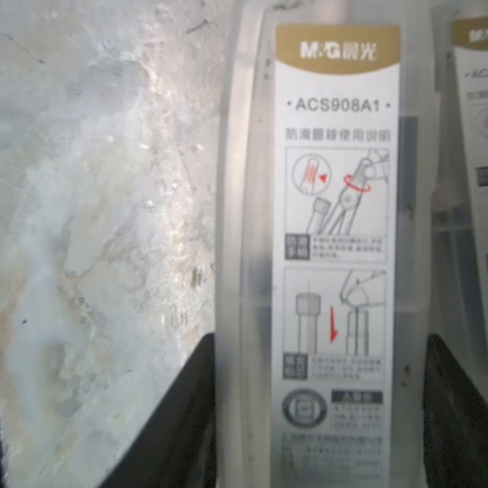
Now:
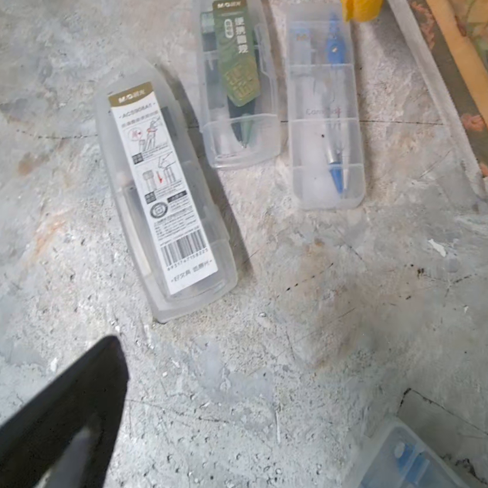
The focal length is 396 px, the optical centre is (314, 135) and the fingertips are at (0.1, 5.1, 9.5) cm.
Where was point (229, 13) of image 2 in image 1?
out of view
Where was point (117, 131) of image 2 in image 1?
[456, 104]
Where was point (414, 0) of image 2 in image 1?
out of view
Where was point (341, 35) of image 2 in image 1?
out of view
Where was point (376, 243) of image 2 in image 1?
out of view
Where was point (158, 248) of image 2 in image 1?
out of view
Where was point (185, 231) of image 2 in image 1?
out of view
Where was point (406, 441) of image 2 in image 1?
out of view
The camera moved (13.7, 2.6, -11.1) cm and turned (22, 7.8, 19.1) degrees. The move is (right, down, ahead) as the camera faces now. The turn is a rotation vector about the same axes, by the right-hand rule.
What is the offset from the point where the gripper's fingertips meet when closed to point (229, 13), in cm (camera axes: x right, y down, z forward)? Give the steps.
Match in image 1: out of view, so can't triangulate
Depth by eye ≈ 26.0 cm
Right of the camera ≈ -5.6 cm
Down from the camera ≈ -7.5 cm
From the fingertips = (right, down, depth) − fingertips = (-5.6, -7.5, 26.0) − (0.1, 5.1, 9.5) = (-5.7, -12.6, 16.5) cm
Would closing now pinch that exact spot? no
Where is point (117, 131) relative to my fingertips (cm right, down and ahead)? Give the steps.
Match in image 1: (456, 104)
Lens distortion: small
Without the rotation = (456, 104) rotated by (-22, -7.8, -19.1) degrees = (408, 219)
Shift in x = 408 − 117 = 291 px
Pixels from centre = 408 − 314 = 94 px
Depth = (focal length × move right − pixels from centre × move ahead) / shift = (396 × 13.7 − 94 × (-11.1)) / 291 = (5425.2 − (-1043.4)) / 291 = 6468.6 / 291 = 22.2 cm
Right of the camera = (x − centre x) × depth / focal length = (117 − 314) × 22.2 / 396 = -11.0 cm
Down from the camera = (y − centre y) × depth / focal length = (131 − 135) × 22.2 / 396 = -0.2 cm
From the fingertips = (right, down, depth) − fingertips = (-11.0, -0.2, 22.2) − (0.1, 5.1, 9.5) = (-11.1, -5.3, 12.7) cm
Would closing now pinch that exact spot? no
